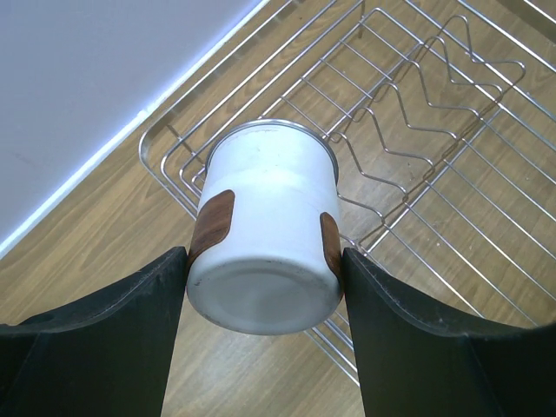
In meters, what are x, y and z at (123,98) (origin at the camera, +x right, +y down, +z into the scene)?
(-0.165, -0.120, 0.356)

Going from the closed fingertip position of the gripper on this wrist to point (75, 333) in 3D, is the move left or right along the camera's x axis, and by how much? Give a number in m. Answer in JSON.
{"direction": "left", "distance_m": 0.032}

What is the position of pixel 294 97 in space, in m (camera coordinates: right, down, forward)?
(0.016, -0.128, 0.380)

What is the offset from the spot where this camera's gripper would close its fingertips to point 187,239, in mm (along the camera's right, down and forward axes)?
(-90, 9, 204)

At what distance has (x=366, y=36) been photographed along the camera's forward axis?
39.2 cm

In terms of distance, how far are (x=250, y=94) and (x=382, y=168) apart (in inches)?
6.60

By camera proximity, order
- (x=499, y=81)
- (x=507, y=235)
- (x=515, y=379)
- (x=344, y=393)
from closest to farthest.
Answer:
(x=515, y=379)
(x=344, y=393)
(x=507, y=235)
(x=499, y=81)

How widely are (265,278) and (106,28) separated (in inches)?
11.16

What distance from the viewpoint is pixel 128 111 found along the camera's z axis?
0.373m

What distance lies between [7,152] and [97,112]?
0.286 ft

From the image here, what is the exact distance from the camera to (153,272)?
11.0 cm

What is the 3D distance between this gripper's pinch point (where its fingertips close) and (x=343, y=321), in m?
0.217

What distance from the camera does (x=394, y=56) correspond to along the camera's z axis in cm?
38.6

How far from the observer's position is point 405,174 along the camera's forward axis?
1.183 ft

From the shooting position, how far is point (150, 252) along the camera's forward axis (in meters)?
0.351

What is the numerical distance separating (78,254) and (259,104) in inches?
9.86

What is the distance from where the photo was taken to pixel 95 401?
0.238 ft

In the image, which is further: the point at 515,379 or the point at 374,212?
the point at 374,212

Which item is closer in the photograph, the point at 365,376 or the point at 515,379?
the point at 515,379

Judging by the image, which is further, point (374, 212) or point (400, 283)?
point (374, 212)

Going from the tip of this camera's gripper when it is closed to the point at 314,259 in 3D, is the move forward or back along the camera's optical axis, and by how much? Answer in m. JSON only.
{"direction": "back", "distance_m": 0.027}

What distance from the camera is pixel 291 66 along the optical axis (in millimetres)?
387

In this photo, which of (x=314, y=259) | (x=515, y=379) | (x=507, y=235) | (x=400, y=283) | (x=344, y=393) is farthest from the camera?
(x=507, y=235)

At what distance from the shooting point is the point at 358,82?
1.251ft

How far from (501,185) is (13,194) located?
0.495m

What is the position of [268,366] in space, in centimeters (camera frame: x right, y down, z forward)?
(-1.2, 14.9, 32.8)

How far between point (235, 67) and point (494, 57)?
0.295 m
